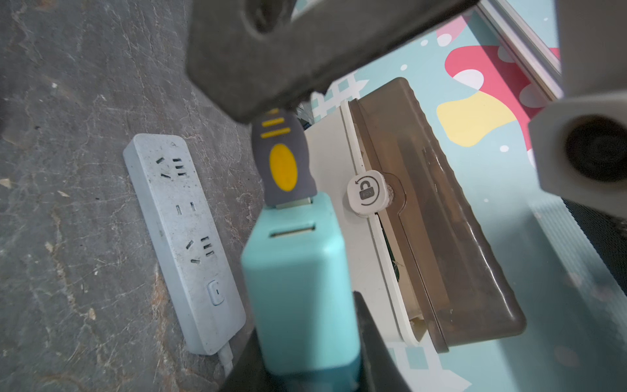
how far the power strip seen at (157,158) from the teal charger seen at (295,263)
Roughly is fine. 185 millimetres
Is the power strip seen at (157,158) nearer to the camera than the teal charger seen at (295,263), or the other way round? the teal charger
